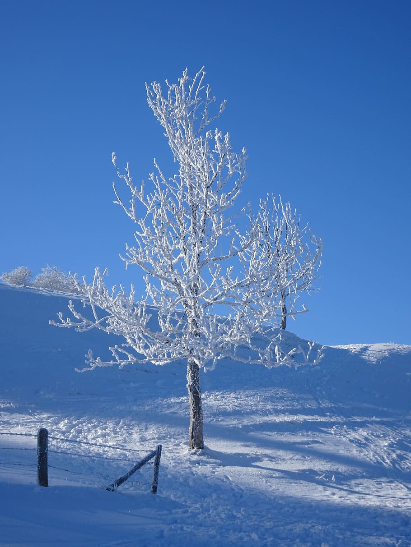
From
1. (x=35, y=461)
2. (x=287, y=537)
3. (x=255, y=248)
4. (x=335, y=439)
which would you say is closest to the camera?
(x=287, y=537)

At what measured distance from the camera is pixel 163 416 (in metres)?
14.6

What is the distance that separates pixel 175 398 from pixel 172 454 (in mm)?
5909

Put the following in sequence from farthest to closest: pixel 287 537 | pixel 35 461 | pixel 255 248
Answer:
pixel 255 248 > pixel 35 461 > pixel 287 537

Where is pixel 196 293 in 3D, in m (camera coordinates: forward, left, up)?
(10.72, 0.23, -0.52)

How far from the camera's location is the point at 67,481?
750 cm

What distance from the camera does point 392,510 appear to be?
7840 millimetres

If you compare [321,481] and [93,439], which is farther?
[93,439]

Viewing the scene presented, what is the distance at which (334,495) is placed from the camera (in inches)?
339

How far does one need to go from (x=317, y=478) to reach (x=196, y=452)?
3.10m

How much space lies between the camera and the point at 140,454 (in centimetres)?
1063

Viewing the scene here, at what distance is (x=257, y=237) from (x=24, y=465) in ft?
24.2

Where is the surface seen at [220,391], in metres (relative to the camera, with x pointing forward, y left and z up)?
(18.28, -0.68, -5.33)

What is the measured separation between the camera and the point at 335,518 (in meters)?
7.21

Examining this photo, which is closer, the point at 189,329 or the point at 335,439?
the point at 189,329

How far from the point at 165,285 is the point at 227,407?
715cm

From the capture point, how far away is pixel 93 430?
12828mm

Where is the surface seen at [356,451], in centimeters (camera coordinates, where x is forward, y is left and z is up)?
(1227, -456, -539)

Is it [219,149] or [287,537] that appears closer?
[287,537]

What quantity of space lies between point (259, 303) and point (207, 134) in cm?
523

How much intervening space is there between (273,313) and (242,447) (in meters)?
4.77

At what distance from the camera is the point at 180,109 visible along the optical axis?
11.8 m

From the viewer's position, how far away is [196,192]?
11.2m
